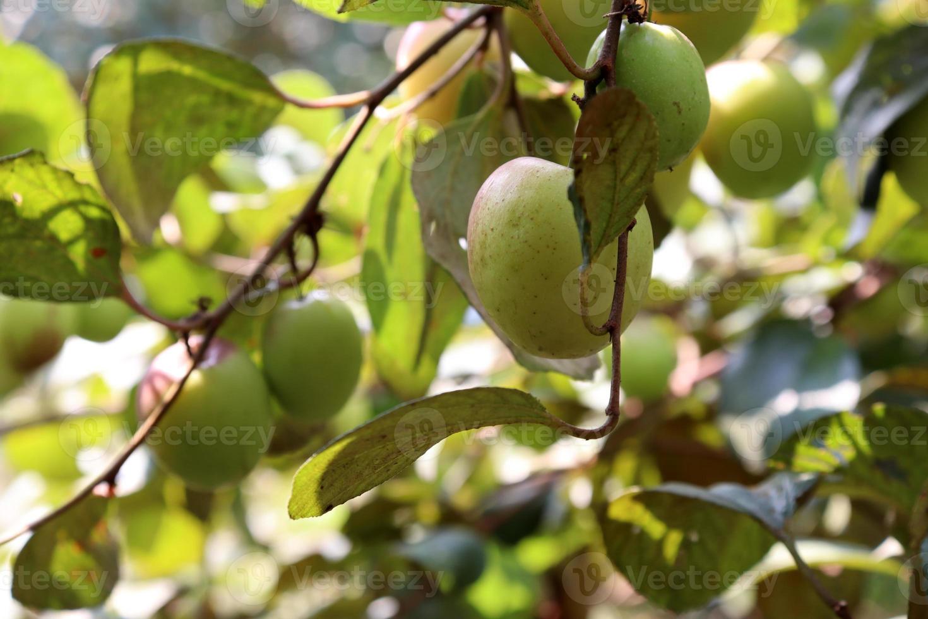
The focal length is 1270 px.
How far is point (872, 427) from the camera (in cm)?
30.5
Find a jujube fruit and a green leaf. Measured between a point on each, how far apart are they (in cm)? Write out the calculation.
Jujube fruit: at (545, 261), depth ≈ 23.5 cm
Green leaf: at (403, 443), depth ≈ 24.3 cm
Offset across the image ≈ 4.4 cm
Depth offset = 24.3 - 23.5 = 0.8 cm
Distance = √(offset across the image² + depth offset²) = √(4.4² + 0.8²) = 4.5 cm
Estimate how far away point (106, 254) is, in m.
0.313
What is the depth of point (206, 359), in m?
0.317
